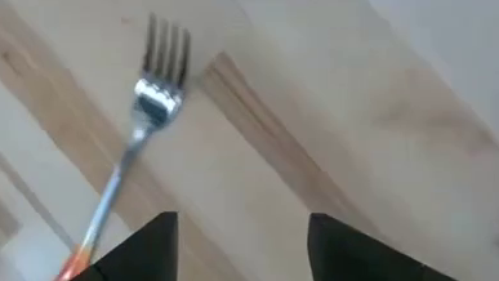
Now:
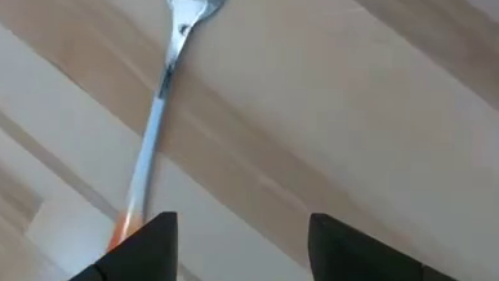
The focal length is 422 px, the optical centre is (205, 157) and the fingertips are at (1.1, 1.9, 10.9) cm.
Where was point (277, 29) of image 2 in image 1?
[197, 147]
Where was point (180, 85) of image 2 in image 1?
[133, 170]
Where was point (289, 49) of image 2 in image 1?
[202, 160]
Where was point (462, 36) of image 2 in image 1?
[303, 173]
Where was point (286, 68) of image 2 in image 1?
[199, 171]
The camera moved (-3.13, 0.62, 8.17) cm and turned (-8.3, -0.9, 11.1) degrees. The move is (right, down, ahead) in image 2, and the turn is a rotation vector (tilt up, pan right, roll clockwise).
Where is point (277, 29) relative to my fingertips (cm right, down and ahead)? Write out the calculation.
Match in image 1: (197, 147)
Lens distortion: small
Without the rotation = (197, 147) rotated by (8.3, 0.9, -11.1) degrees = (196, 87)
Disparity in x = 196 - 277 = -81 px
Pixels from centre = 196 - 205 = -9 px
Depth = (focal length × move right - pixels from centre × move ahead) / disparity = (422 × (-3.13) - (-9) × 8.17) / (-81) = (-1320.86 - (-73.53)) / (-81) = -1247.33 / (-81) = 15.4 cm
Right of the camera = (x - centre x) × depth / focal length = (277 - 205) × 15.4 / 422 = 2.6 cm
Down from the camera = (y - centre y) × depth / focal length = (29 - 157) × 15.4 / 422 = -4.7 cm
Offset = (right, down, depth) - fingertips = (2.6, -4.7, 15.4) - (1.1, 1.9, 10.9) = (1.5, -6.6, 4.5) cm
Is that point where the fingertips would close? no
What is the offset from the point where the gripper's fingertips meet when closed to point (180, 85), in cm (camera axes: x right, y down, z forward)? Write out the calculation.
Match in image 1: (133, 170)
Lens distortion: small
Without the rotation = (133, 170) rotated by (8.3, 0.9, -11.1) degrees = (137, 122)
Disparity in x = 137 - 180 = -43 px
Pixels from centre = 137 - 205 = -68 px
Depth = (focal length × move right - pixels from centre × move ahead) / disparity = (422 × (-3.13) - (-68) × 8.17) / (-43) = (-1320.86 - (-555.56)) / (-43) = -765.3 / (-43) = 17.8 cm
Right of the camera = (x - centre x) × depth / focal length = (180 - 205) × 17.8 / 422 = -1.1 cm
Down from the camera = (y - centre y) × depth / focal length = (85 - 157) × 17.8 / 422 = -3.0 cm
Offset = (right, down, depth) - fingertips = (-1.1, -3.0, 17.8) - (1.1, 1.9, 10.9) = (-2.2, -4.9, 6.9) cm
Is that point where the fingertips would close? no
